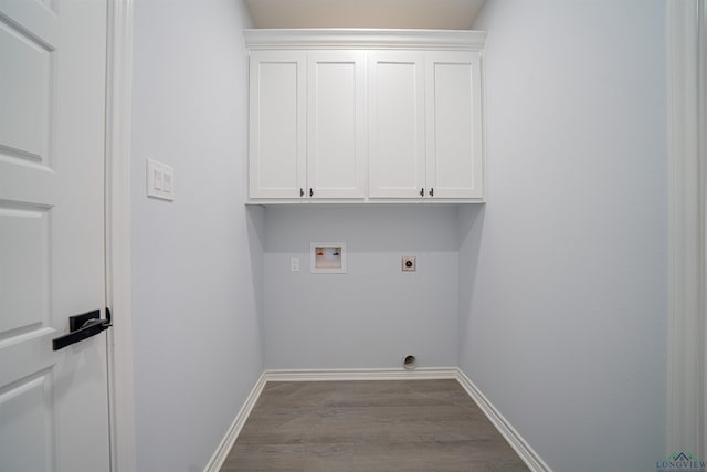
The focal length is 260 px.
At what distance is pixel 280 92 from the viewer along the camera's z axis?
186cm

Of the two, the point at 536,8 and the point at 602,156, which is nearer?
the point at 602,156

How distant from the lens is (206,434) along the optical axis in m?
1.28

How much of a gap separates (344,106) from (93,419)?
1.94 m

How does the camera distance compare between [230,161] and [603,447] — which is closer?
[603,447]

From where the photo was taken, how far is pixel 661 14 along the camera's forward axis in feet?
2.66

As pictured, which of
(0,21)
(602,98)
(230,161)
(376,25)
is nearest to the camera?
(0,21)

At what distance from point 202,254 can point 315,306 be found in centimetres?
120

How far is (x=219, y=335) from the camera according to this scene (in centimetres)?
143

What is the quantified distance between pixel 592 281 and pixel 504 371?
0.87 m

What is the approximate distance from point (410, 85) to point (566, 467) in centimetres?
228

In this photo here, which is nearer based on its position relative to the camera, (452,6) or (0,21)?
(0,21)

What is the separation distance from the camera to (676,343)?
77 cm

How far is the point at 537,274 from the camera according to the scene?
4.38 ft

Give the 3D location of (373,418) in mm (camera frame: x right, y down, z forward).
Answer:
(135, 1206, 1744)

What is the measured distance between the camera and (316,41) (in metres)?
1.84

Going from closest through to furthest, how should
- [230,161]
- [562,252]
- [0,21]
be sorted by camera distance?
1. [0,21]
2. [562,252]
3. [230,161]

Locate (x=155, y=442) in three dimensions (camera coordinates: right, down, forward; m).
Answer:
(-0.71, 0.74, 0.94)

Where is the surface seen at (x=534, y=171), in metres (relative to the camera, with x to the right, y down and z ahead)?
(0.94, -0.33, 1.37)

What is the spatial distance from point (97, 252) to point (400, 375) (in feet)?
7.12

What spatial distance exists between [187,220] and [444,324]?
2.06 metres

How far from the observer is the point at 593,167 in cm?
103

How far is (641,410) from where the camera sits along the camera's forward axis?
0.88 m
